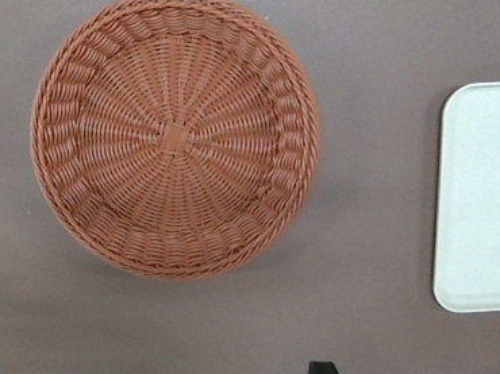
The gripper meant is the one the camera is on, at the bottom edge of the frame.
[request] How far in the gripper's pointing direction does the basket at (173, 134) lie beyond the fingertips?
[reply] 16.6 in
